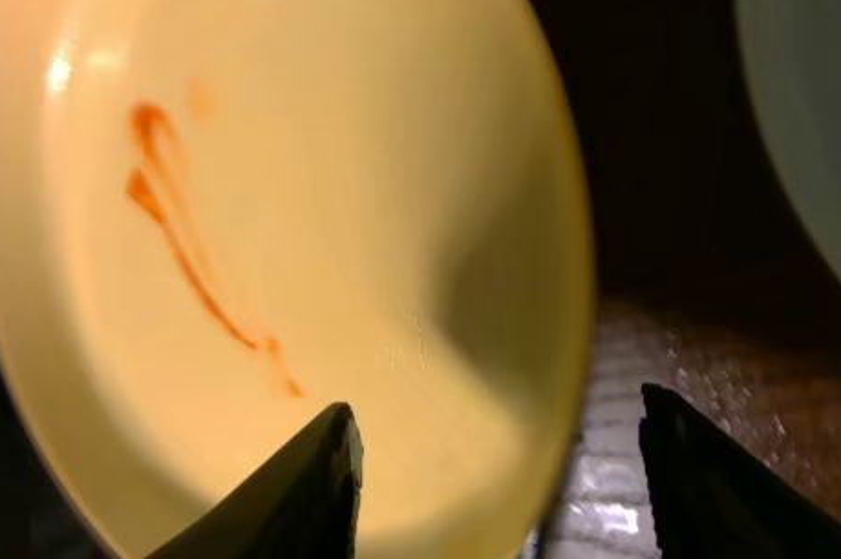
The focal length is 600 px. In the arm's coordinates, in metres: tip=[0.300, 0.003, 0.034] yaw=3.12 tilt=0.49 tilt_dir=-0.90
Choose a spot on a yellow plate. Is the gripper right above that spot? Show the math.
Yellow plate: pixel (273, 176)
Spot straight below the gripper: (516, 407)
Error right in the picture: about -0.064 m
Error up in the picture: about 0.045 m
Picture right, in the arm's axes = (cos(yaw), sin(yaw)) = (cos(3.12), sin(3.12)) = (-1.000, 0.022)
Picture up, in the arm's axes = (-sin(yaw), cos(yaw)) = (-0.022, -1.000)
Move = error right * picture right + error up * picture up = -0.064 * (-1.000, 0.022) + 0.045 * (-0.022, -1.000) = (0.063, -0.046) m
New position = tip + move = (0.300, 0.003) + (0.063, -0.046) = (0.363, -0.043) m
Length of the move = sqrt(0.063^2 + (-0.046)^2) = 0.078 m
Lined up (within 0.02 m)? 0.078 >= 0.02, so no
